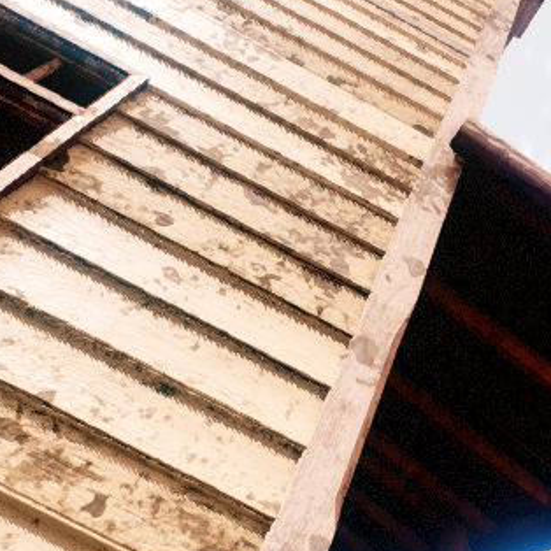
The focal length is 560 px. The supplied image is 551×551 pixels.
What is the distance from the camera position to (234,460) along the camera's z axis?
1586 mm

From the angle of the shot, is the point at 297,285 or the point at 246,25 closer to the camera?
the point at 297,285

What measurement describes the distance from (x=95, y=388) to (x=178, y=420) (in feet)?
0.77

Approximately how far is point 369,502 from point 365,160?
4251 millimetres

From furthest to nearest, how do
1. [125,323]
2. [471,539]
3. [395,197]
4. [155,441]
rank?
[471,539]
[395,197]
[125,323]
[155,441]

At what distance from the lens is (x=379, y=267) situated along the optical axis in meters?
2.11

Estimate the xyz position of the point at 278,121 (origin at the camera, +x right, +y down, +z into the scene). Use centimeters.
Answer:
(3, -68, 247)

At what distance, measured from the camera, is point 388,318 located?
1962 mm

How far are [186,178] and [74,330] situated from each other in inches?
28.4

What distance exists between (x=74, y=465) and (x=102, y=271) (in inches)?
23.3

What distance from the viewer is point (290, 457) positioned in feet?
5.36

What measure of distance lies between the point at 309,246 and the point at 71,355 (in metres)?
0.87

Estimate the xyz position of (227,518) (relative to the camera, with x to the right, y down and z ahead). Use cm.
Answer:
(-11, 63, 151)

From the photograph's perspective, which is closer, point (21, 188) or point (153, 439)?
point (153, 439)

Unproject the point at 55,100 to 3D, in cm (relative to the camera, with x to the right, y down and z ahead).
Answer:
(-77, -63, 215)

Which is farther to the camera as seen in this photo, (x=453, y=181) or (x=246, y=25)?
(x=246, y=25)

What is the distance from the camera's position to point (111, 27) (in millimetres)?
2535

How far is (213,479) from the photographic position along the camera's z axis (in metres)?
1.54

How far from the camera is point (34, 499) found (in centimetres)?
143

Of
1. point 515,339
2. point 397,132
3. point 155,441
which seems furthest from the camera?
point 515,339

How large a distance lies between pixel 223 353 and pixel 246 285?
0.88 ft

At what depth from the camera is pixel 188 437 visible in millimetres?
1596

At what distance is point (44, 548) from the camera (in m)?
1.39
